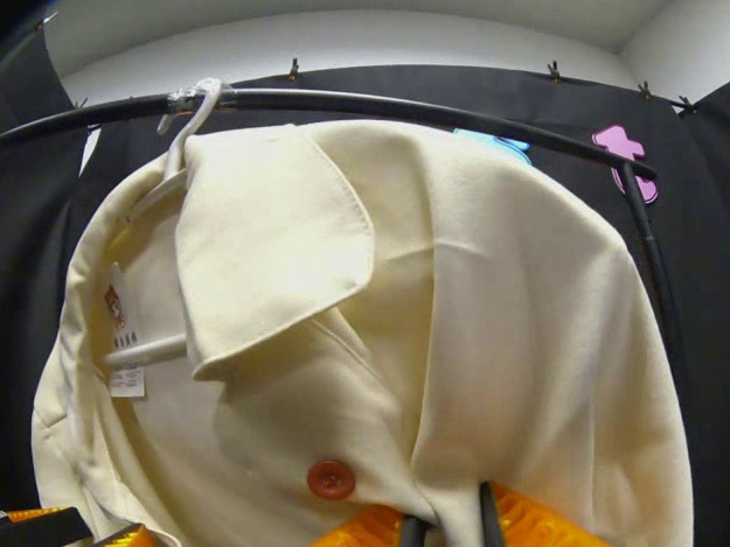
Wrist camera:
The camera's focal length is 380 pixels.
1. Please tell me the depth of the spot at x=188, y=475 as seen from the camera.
143 mm.
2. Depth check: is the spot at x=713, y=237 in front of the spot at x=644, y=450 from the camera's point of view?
No.
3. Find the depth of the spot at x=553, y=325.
106 mm.
